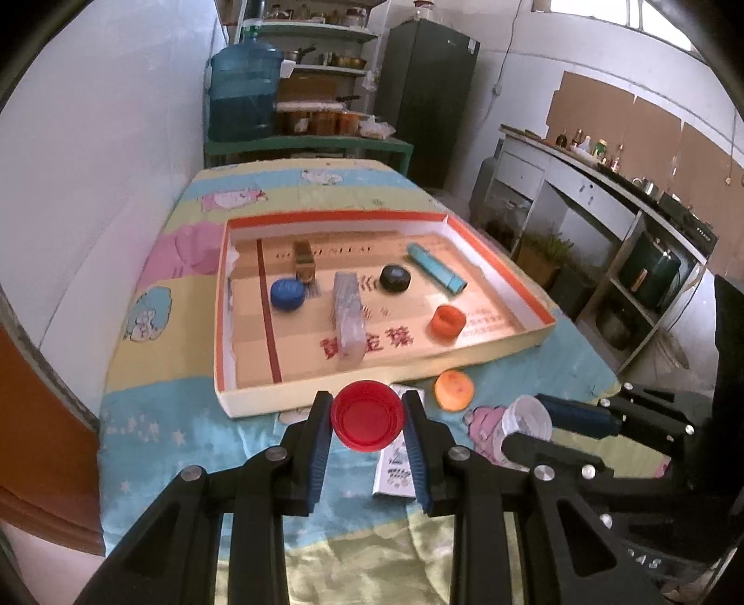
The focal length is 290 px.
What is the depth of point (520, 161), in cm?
112.6
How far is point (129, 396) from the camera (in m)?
0.15
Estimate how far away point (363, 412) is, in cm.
11.5
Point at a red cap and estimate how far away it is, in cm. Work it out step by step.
Pixel: (368, 421)
Edge pixels: (362, 380), (373, 452)
Size in pixels = √((373 − 362)² + (452 − 380)²) = 73 px
Actual size ≈ 3.0 cm
Depth = focal length × actual size / size in pixels = 290 × 3.0 / 73 = 11.9 cm
